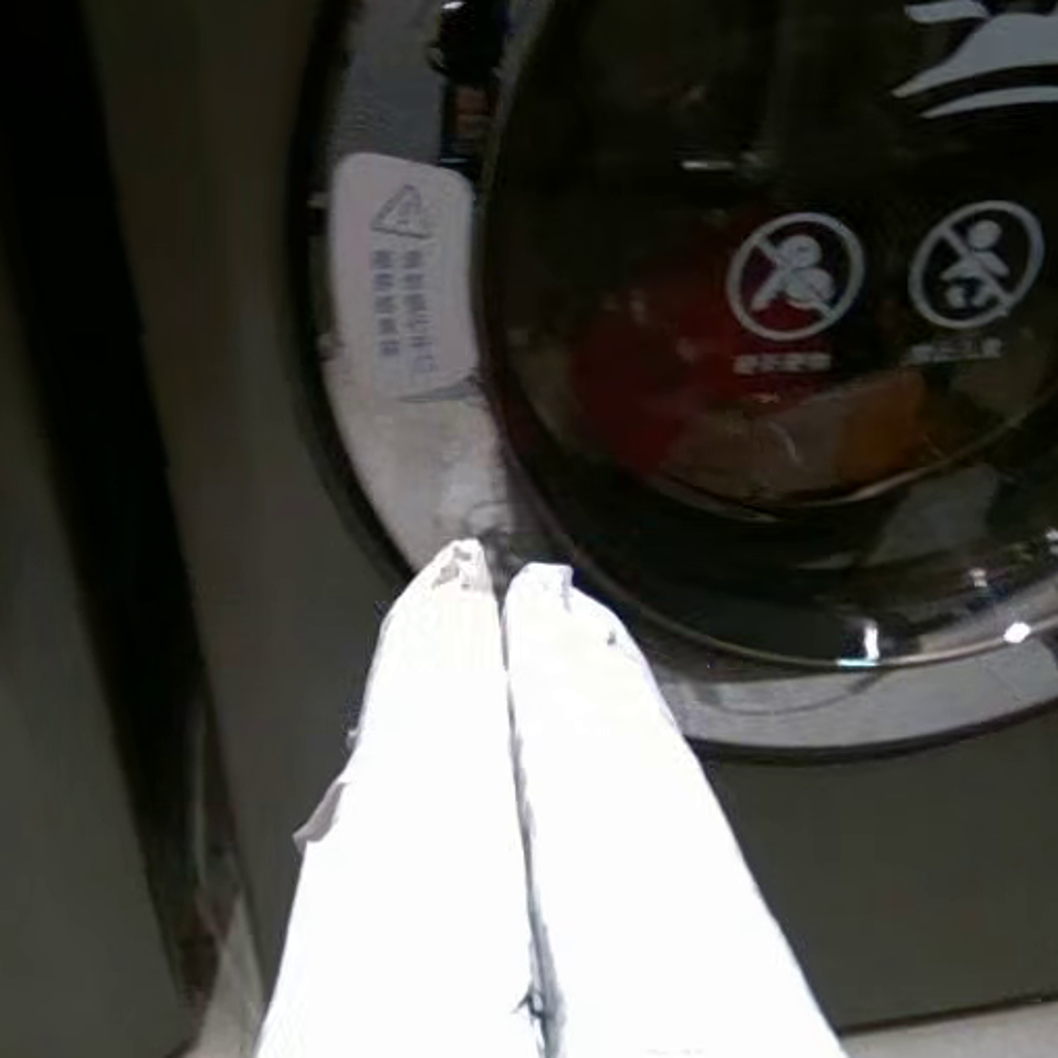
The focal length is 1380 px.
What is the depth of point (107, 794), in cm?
78.3
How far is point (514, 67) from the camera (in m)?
0.504
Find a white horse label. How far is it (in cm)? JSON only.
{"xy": [1027, 40], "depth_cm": 51.7}
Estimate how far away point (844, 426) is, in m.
0.624
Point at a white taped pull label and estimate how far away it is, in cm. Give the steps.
Location: (405, 201)
Edge pixels: (398, 158), (405, 398)
Size in the image = sqrt((405 - 398)^2 + (398 - 158)^2) = 240 px
Actual size ≈ 9.7 cm
Depth = focal length * actual size / size in the image = 1380 * 9.7 / 240 = 55.8 cm
